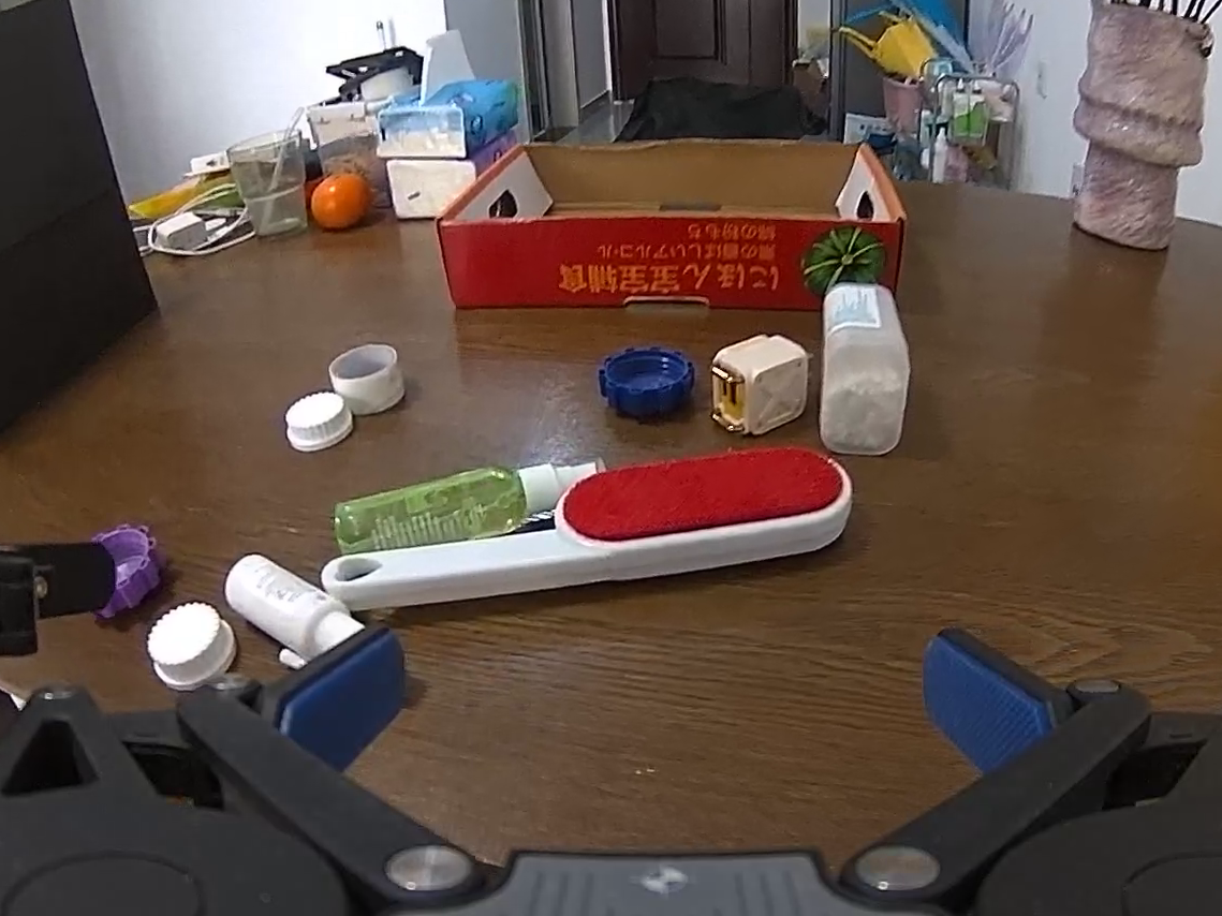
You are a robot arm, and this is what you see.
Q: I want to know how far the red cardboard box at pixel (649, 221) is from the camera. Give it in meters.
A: 0.526 m
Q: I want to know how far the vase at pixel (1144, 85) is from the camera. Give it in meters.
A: 0.584 m
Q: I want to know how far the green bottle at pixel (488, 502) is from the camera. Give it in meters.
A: 0.356 m
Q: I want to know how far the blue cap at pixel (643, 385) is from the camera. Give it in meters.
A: 0.463 m
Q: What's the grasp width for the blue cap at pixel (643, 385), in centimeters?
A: 5.3 cm
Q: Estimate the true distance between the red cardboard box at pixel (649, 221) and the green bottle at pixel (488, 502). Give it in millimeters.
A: 255 mm
